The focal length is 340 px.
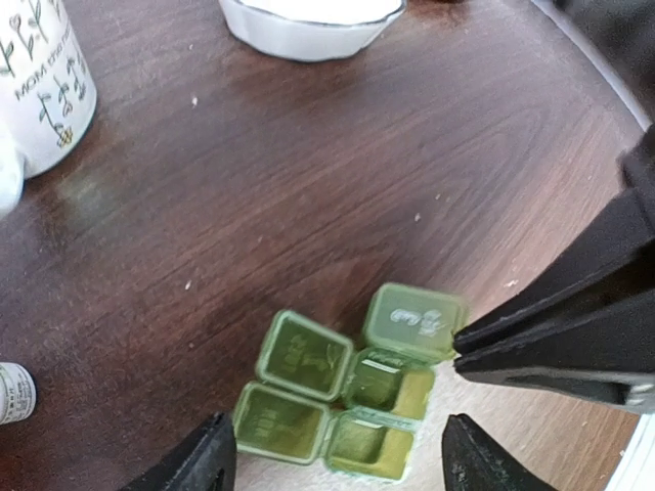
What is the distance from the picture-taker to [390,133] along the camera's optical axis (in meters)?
0.209

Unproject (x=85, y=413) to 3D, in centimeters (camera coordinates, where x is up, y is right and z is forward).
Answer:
(-7.6, -12.1, 12.4)

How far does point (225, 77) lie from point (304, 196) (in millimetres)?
100

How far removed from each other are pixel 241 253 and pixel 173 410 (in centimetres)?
8.4

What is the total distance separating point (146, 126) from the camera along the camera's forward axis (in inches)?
6.75

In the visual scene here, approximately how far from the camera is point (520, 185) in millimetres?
227

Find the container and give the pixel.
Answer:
(348, 393)

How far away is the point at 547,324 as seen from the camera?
3.68 inches

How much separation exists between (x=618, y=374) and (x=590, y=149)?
0.313m

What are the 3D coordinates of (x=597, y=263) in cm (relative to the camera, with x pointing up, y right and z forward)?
(-0.2, 7.4, 7.9)

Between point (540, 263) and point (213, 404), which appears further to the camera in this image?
point (540, 263)

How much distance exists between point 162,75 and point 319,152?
11.9cm

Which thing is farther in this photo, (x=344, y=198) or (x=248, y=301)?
(x=344, y=198)

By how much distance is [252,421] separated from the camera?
0.121 m

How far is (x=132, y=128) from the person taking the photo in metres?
0.169

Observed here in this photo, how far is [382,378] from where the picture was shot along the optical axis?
154mm

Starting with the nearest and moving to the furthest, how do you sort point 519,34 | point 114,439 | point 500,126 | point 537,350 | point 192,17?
point 537,350, point 114,439, point 192,17, point 500,126, point 519,34

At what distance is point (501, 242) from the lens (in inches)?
8.15
